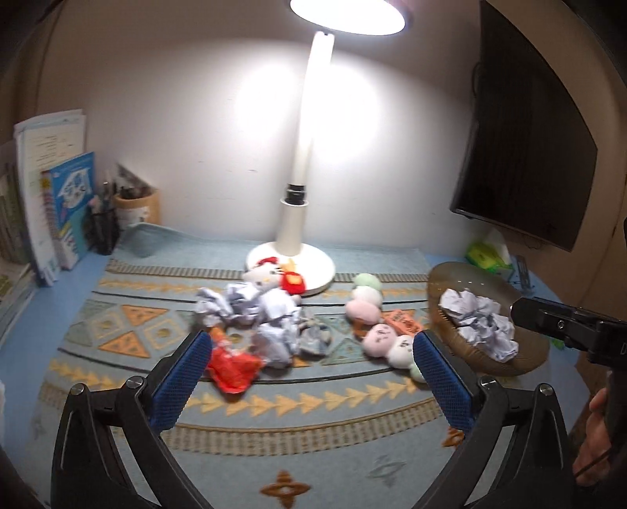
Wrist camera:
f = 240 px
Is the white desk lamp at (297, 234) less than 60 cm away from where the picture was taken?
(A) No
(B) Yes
B
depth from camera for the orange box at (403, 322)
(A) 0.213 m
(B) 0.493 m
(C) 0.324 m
C
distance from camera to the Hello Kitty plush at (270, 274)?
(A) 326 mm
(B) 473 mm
A
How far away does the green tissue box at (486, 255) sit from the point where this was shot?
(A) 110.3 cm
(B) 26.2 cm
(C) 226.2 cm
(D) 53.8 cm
D
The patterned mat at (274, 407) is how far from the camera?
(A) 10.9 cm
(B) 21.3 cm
B
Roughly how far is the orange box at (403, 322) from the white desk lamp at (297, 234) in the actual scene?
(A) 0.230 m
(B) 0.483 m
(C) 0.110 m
A
